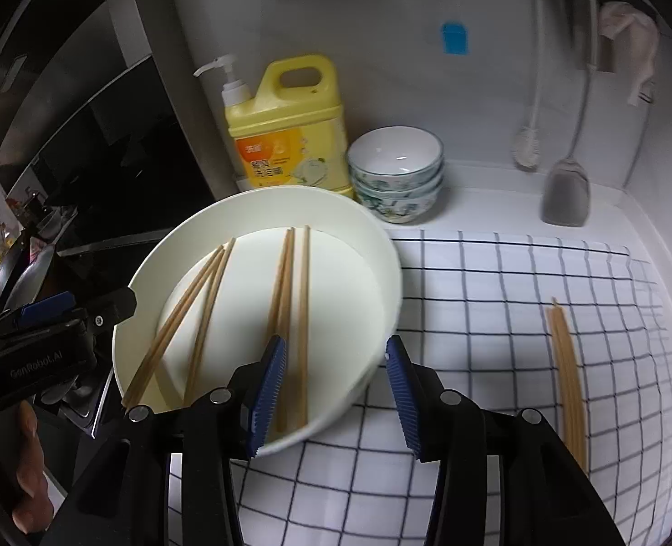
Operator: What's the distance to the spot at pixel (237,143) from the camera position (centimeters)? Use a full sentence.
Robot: The range from the camera to the spot at pixel (237,143) is 30.3cm.
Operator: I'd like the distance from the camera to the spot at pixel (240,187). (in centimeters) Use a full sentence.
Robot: In camera coordinates, the spot at pixel (240,187) has a depth of 44.9cm.
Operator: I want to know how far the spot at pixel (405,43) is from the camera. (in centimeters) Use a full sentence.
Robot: From where the picture was taken, the spot at pixel (405,43) is about 25.6cm away.
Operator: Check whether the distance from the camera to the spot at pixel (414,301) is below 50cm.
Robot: yes
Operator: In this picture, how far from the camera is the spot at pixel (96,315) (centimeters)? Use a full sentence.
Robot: The distance between the lens and the spot at pixel (96,315) is 10.0cm.
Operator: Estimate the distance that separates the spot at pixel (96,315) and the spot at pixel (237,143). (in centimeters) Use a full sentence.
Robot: As the crow flies, the spot at pixel (96,315) to the spot at pixel (237,143) is 27.2cm.
